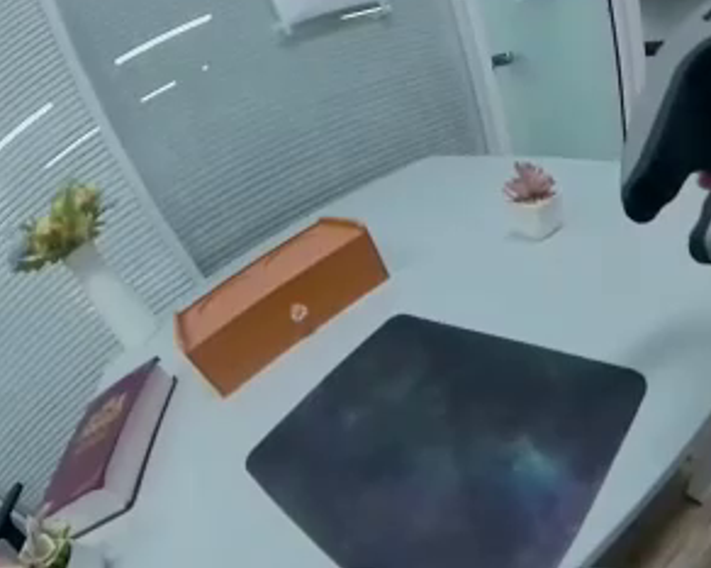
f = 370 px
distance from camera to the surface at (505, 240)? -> Somewhere near 43.9 cm.
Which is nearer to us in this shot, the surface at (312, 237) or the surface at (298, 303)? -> That's the surface at (298, 303).
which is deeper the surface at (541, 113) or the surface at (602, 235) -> The surface at (541, 113), I'd say.
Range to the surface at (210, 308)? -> Its depth is about 47.2 cm.
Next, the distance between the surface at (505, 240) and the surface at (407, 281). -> About 13.1 cm apart.
